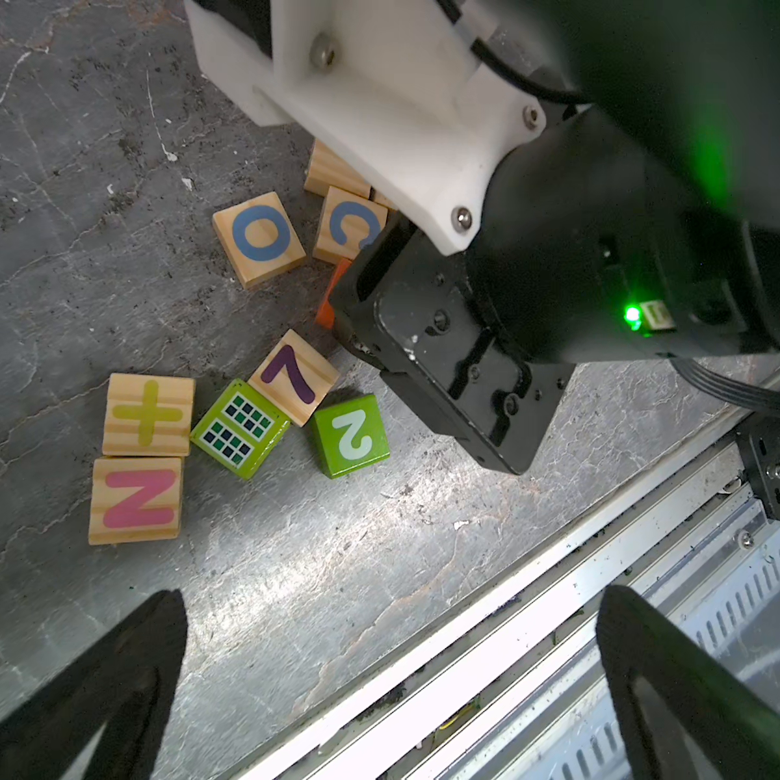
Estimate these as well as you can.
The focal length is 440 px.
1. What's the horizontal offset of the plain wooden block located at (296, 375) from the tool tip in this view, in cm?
4.2 centimeters left.
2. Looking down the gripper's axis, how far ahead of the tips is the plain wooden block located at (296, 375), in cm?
10.7 centimeters.
